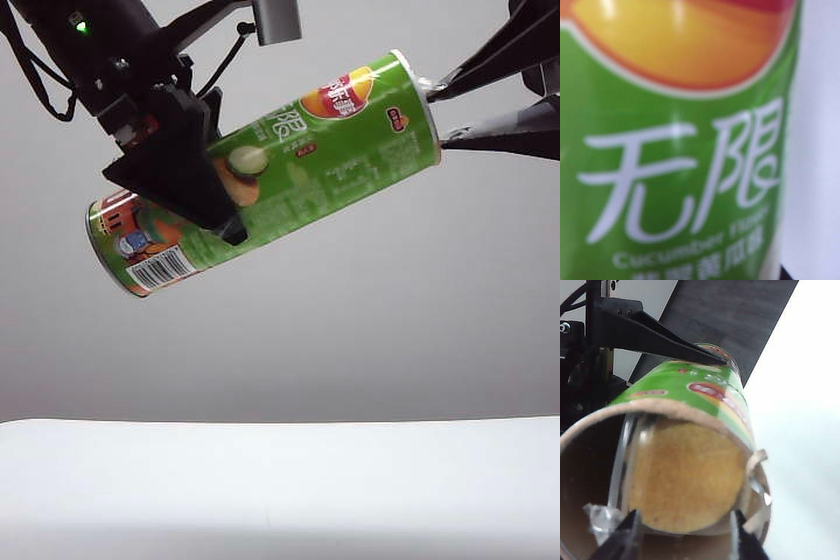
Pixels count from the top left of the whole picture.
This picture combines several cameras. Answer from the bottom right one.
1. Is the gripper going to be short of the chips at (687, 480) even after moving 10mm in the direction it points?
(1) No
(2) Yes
2
